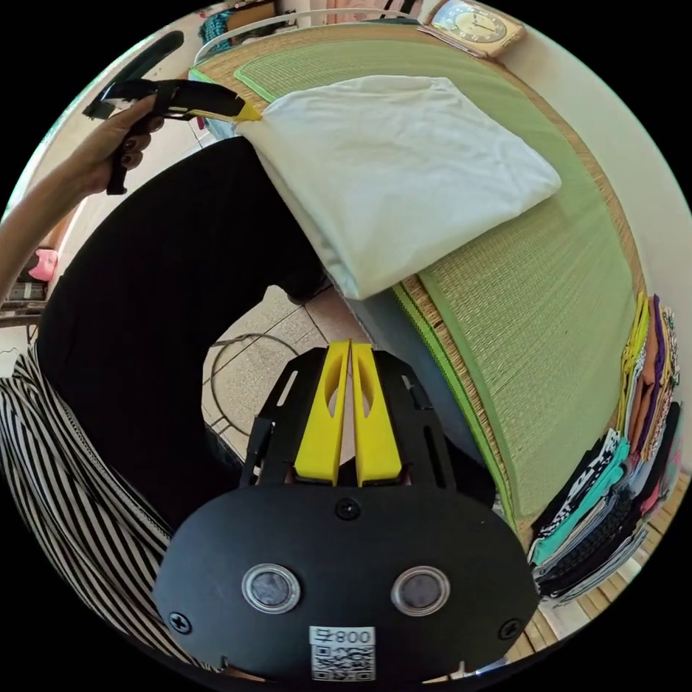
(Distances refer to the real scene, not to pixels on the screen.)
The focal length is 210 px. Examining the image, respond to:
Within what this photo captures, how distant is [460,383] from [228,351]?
1.000 meters

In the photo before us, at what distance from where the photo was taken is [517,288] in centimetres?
23.5

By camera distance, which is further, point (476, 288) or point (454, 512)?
point (476, 288)

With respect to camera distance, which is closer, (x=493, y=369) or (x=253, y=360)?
(x=493, y=369)

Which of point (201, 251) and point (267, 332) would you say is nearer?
point (201, 251)

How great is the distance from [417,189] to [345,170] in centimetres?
9.4

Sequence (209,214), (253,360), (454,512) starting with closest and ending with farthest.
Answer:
(454,512)
(209,214)
(253,360)

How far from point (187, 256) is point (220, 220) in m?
0.055

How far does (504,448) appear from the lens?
24.1 centimetres

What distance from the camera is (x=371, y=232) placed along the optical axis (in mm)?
214

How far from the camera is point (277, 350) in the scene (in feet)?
3.083

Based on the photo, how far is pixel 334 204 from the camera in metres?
0.209

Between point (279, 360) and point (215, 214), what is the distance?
811mm

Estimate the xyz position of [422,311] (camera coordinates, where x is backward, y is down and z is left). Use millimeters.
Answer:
(-224, -39, -86)

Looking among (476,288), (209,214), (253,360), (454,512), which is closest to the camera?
(454,512)

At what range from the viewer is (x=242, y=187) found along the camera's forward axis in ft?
0.606

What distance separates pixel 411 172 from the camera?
21.4 cm

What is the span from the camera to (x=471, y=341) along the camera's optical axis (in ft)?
0.761

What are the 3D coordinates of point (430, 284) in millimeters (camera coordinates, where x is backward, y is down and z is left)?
(-223, -71, -97)

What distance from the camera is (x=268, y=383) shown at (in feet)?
3.082

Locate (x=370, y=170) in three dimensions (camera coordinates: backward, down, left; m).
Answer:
(-0.206, -0.221, -0.031)

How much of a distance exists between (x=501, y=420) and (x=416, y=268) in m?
0.243

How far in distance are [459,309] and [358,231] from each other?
0.491 ft
